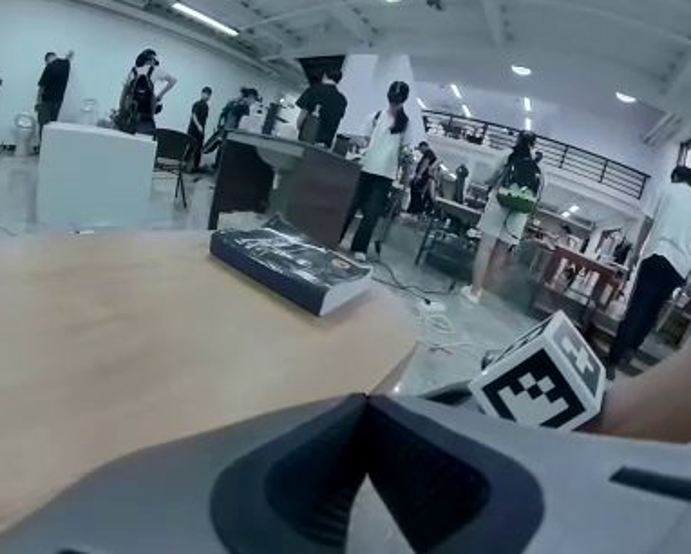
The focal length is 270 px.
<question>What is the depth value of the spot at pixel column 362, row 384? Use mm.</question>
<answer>approx. 281 mm</answer>
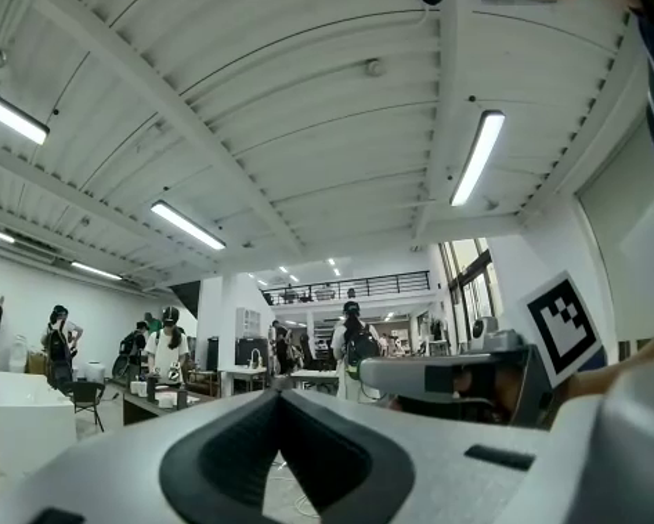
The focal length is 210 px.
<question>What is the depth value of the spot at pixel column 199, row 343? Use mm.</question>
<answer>approx. 3478 mm</answer>
